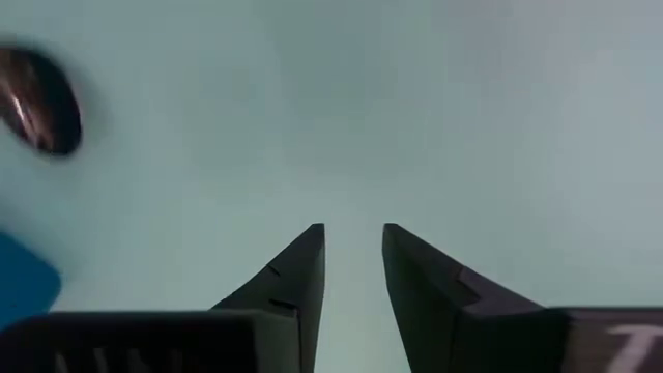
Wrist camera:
<question>find the forward offset of the dark spoon from the fingertips along the gripper's axis
Measure in cm. Answer in JSON.</question>
<answer>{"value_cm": 5.4}</answer>
<question>pointing at the dark spoon: required horizontal and vertical move
Measure in cm. Answer in JSON. Use signs: + is right and down.</question>
<answer>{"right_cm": -14.0, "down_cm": -3.4}</answer>
